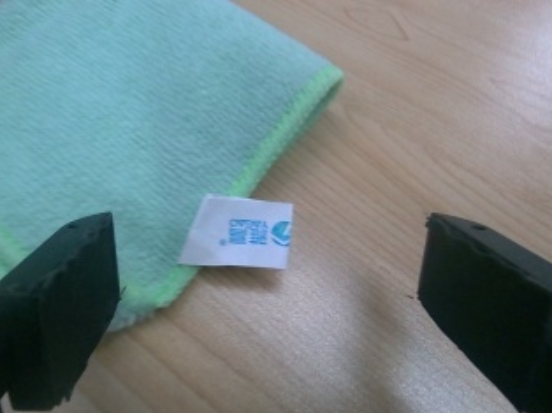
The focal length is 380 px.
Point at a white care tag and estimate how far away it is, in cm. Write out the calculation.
Pixel: (241, 227)
Edge pixels: (190, 229), (290, 236)
Span in the image = √((290 − 190)² + (236 − 229)²) = 100 px
Physical span ≈ 2.9 cm
Distance = focal length × physical span / span in the image = 380 × 2.9 / 100 = 11.0 cm
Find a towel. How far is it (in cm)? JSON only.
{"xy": [122, 108], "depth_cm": 13.1}
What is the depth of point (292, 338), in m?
0.113
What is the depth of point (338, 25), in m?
0.170
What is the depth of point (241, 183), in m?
0.120
